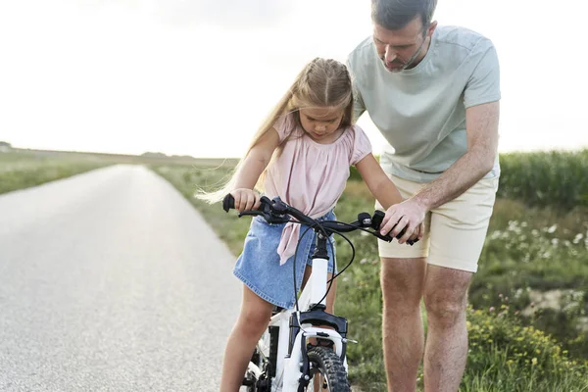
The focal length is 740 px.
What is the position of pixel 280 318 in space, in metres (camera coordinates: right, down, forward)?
(-0.06, 0.54, 3.25)

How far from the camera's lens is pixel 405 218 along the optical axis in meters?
2.73

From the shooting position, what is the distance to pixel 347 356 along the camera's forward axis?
484 cm

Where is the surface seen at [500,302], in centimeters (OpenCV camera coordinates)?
(202, 104, 725)

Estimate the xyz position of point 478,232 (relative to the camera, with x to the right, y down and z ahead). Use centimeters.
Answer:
(89, 18, 358)

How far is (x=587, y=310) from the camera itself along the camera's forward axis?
22.2ft

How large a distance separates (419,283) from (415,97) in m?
0.98

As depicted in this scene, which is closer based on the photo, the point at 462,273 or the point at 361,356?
the point at 462,273

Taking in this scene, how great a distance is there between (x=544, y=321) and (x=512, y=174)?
12.0 meters

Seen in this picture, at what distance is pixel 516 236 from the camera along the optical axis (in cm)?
1044

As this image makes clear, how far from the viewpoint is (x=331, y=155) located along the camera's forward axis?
3.24 m

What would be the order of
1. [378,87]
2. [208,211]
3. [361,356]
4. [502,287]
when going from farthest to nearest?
[208,211] → [502,287] → [361,356] → [378,87]

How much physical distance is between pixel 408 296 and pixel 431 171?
656mm

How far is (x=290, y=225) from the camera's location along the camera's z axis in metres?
3.11

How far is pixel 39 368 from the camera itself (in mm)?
4742

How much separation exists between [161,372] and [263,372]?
1.56 metres

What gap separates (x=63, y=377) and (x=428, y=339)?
2.34 metres

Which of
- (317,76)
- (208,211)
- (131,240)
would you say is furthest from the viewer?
(208,211)

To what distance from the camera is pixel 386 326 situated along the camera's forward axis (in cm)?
394

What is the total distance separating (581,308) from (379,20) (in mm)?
4638

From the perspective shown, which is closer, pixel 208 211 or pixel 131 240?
pixel 131 240

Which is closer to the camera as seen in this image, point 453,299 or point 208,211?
point 453,299

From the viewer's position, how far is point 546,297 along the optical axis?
7223 millimetres
